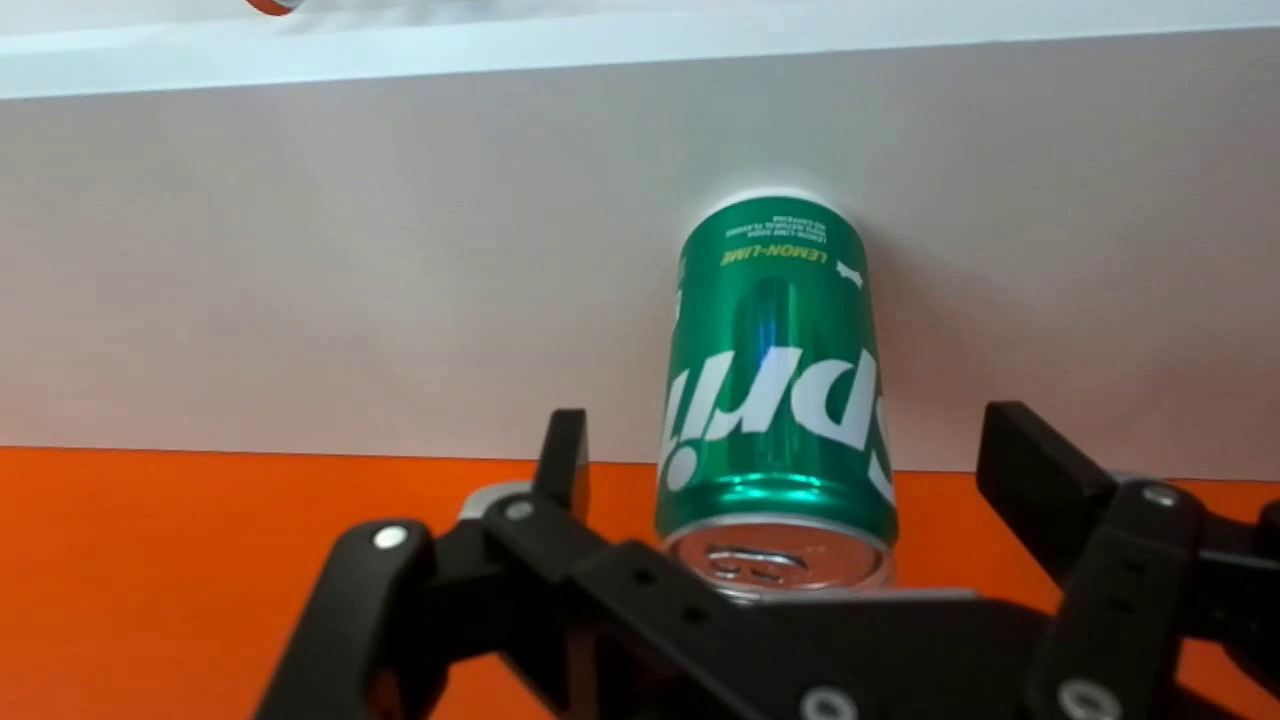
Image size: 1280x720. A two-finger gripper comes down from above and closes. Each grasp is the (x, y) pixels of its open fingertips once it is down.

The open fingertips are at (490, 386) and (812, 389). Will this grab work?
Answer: No

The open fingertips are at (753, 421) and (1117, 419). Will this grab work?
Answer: No

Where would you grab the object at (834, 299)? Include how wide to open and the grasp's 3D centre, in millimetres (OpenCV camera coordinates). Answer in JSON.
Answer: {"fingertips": [[617, 442], [940, 444]], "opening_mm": 78, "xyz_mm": [31, 20, 179]}

